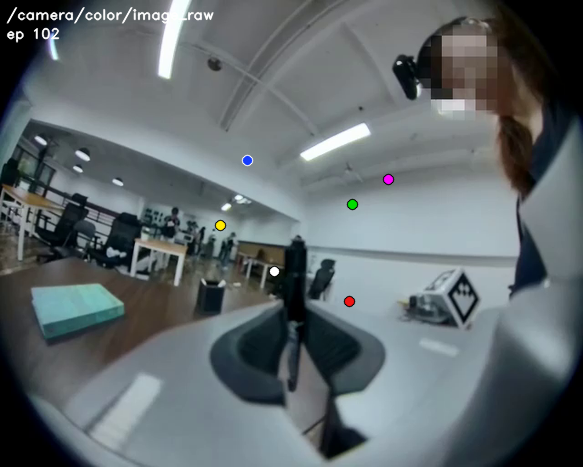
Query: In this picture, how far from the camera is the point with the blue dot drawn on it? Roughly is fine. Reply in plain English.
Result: In this image, the depth of the point with the blue dot drawn on it is roughly 2.8 m.
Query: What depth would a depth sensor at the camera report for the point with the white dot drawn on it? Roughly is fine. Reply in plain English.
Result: The range from the camera to the point with the white dot drawn on it is 4.3 m.
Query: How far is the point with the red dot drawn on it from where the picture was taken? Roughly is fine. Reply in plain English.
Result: Looking through the camera, the point with the red dot drawn on it is about 2.7 m away.
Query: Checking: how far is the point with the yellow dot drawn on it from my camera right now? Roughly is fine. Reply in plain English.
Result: From the viewpoint of this photo, the point with the yellow dot drawn on it is 5.5 m away.
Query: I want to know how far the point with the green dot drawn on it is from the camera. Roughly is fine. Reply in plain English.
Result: Measured from the camera, the point with the green dot drawn on it is 3.1 m away.
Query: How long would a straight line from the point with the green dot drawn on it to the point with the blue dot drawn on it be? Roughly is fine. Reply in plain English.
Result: The segment joining the point with the green dot drawn on it and the point with the blue dot drawn on it has a length of 2.7 m.
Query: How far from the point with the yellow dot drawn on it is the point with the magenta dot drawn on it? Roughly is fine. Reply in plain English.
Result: The direct distance between the point with the magenta dot drawn on it and the point with the yellow dot drawn on it works out to 6.1 m.
